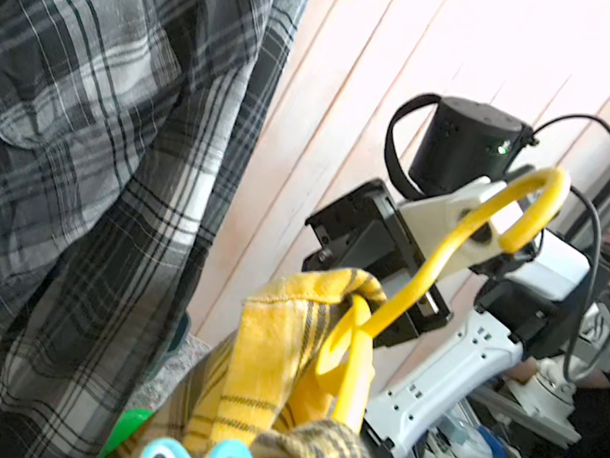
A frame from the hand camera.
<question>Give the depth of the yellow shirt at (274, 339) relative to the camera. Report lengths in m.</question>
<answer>Approximately 0.255 metres</answer>
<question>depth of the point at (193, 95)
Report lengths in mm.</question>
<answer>Approximately 307 millimetres</answer>
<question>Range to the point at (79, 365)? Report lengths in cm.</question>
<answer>Approximately 33.3 centimetres</answer>
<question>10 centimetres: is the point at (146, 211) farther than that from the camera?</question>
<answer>Yes</answer>
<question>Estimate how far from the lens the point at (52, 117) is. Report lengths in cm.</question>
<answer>Approximately 28.0 centimetres</answer>
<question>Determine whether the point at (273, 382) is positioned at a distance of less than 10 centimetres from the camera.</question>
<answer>No</answer>
